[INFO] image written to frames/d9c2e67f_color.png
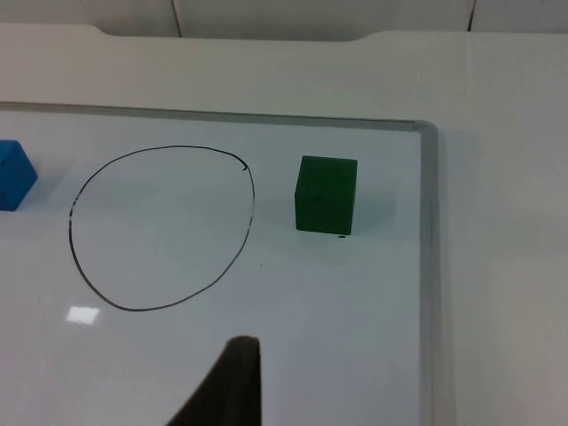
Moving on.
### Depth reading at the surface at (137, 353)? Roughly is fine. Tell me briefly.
Depth: 17in.

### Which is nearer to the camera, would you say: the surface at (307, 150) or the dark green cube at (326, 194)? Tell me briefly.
The closer one is the dark green cube at (326, 194).

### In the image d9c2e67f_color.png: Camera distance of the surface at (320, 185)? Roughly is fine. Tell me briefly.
About 18in.

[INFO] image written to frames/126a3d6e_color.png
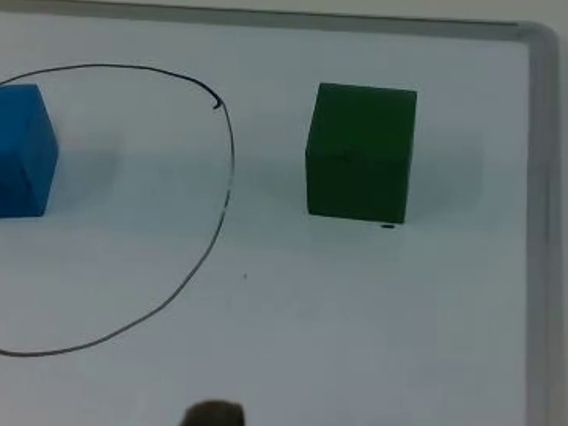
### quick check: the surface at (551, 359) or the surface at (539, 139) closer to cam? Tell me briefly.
The surface at (551, 359) is nearer the lens.

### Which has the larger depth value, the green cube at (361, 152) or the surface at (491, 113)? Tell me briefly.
Farther: the surface at (491, 113)

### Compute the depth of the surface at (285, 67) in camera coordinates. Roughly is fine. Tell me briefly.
The depth is 23in.

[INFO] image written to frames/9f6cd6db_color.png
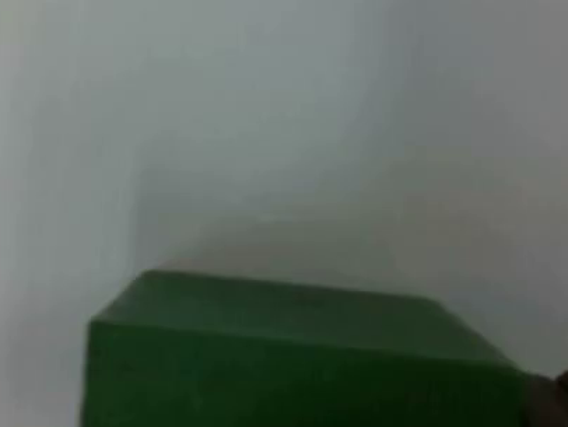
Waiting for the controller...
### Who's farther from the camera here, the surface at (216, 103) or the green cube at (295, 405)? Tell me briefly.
Farther: the surface at (216, 103)

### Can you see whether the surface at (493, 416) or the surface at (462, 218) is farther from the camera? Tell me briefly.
The surface at (462, 218) is farther.

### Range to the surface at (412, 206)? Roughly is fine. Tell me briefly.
The camera is 6in from the surface at (412, 206).

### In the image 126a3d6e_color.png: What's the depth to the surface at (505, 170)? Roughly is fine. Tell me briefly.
Its depth is about 20in.

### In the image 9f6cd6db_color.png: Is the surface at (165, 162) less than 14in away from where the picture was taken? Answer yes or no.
Yes

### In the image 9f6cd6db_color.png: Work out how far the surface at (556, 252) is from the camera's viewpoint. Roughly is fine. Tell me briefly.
Somewhere near 6in.

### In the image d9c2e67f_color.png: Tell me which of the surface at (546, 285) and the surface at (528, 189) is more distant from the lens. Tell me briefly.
The surface at (528, 189), it's more distant.

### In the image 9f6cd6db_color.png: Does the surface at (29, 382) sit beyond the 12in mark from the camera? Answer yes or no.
No

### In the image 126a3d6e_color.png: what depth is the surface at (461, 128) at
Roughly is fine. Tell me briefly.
Close to 21in.

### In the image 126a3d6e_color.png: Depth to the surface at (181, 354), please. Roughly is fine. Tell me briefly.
I'd estimate 17in.

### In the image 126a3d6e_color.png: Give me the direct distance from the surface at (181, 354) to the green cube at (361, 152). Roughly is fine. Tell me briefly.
Roughly 5in.

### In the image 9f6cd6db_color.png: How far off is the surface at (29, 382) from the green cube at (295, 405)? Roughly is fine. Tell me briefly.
They're about 3in apart.

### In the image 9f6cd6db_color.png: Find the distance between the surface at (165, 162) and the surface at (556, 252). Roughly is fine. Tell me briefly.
They're about 3in apart.

